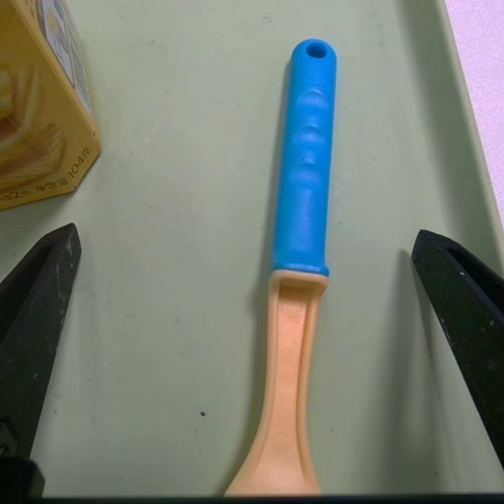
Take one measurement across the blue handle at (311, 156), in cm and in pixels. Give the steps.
Physical size ~ 1.4 cm
Edge pixels: (281, 156), (330, 157)
Size in pixels = sqrt((330 - 281)**2 + (157 - 156)**2) = 49 px
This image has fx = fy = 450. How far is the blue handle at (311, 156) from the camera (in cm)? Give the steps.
Depth = focal length * physical size / size in pixels = 450 * 1.4 / 49 = 12.9 cm
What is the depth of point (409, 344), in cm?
12.6
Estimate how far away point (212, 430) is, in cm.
12.1
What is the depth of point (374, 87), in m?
0.142
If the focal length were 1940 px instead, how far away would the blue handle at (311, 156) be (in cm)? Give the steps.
Depth = focal length * physical size / size in pixels = 1940 * 1.4 / 49 = 55.4 cm
